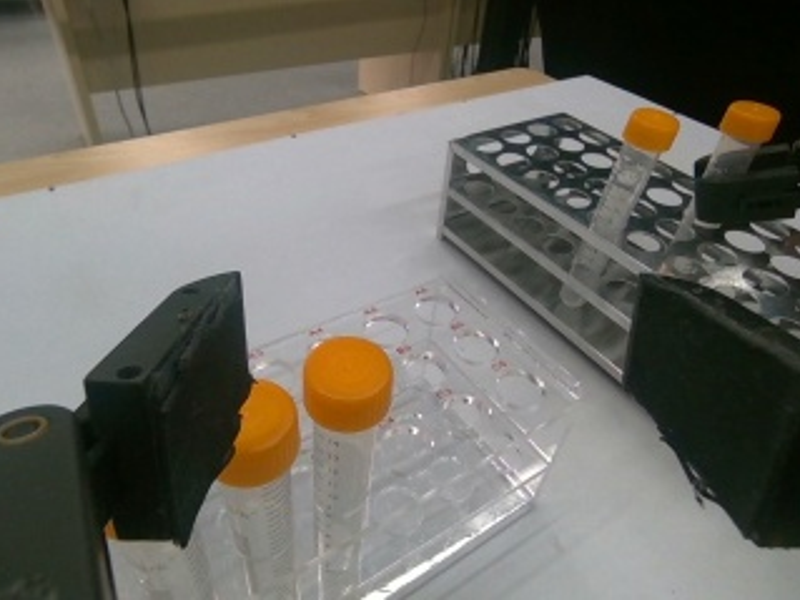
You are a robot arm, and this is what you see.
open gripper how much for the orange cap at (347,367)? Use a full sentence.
The real-world width of the orange cap at (347,367) is close to 20 millimetres.
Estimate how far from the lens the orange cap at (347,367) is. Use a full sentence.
The orange cap at (347,367) is at a depth of 125 millimetres.
